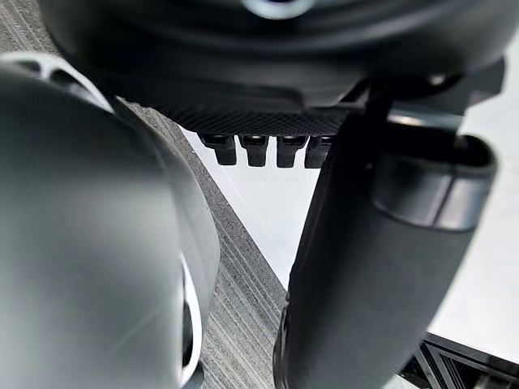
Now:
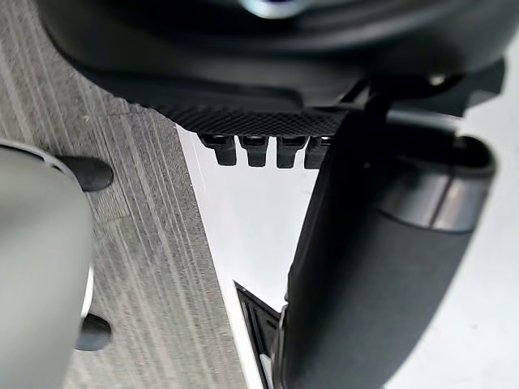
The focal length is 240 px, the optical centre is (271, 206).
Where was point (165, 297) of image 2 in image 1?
[241, 320]
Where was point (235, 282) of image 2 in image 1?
hidden
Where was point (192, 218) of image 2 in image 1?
[240, 235]
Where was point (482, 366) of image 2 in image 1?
out of view
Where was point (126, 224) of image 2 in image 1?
hidden
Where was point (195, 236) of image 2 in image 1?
[249, 252]
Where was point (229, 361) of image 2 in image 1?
hidden
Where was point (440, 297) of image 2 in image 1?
on the gripper
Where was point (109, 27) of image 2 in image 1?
on the gripper
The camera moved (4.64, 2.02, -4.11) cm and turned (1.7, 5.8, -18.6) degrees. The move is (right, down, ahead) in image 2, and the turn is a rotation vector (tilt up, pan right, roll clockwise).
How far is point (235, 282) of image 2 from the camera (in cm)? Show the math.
Same point in image 1: hidden, so can't triangulate
Depth by eye ≈ 55.6 cm
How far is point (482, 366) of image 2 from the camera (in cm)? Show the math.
Same point in image 1: out of view, so can't triangulate
Depth by eye ≈ 15.3 cm
